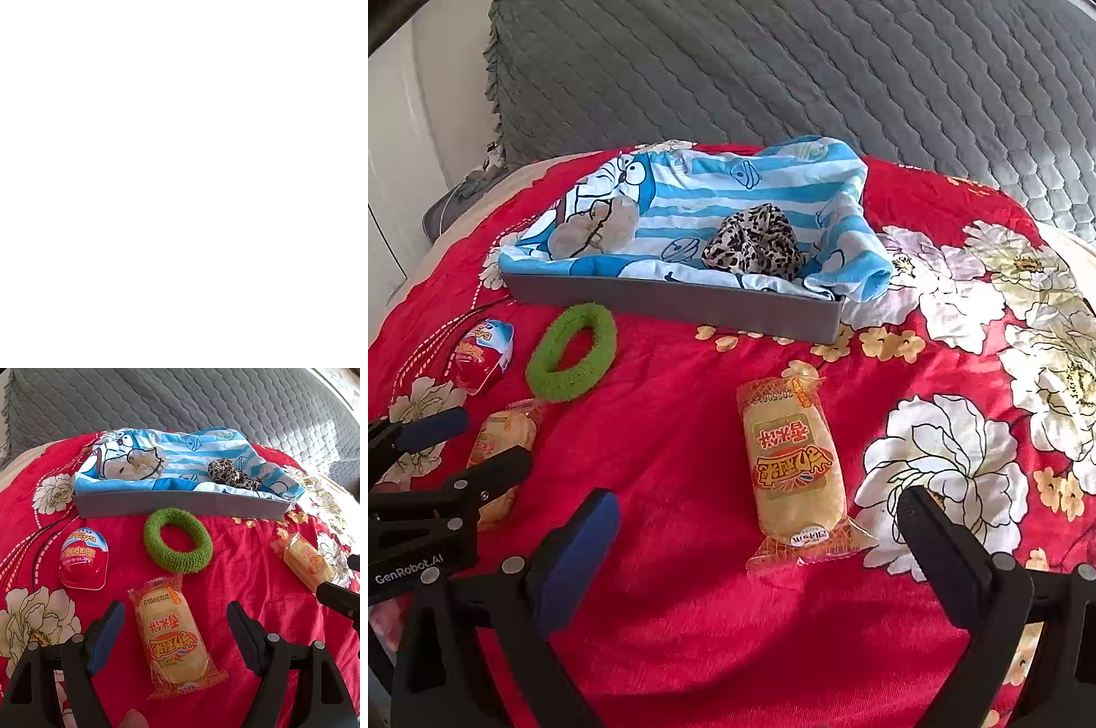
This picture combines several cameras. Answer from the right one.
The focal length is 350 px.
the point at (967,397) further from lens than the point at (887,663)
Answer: yes
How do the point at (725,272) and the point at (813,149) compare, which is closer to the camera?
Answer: the point at (725,272)
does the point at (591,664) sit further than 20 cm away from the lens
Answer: no
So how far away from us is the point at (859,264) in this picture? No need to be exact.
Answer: ~17 cm
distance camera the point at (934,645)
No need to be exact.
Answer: ~9 cm
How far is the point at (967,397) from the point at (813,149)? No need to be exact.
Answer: ~29 cm
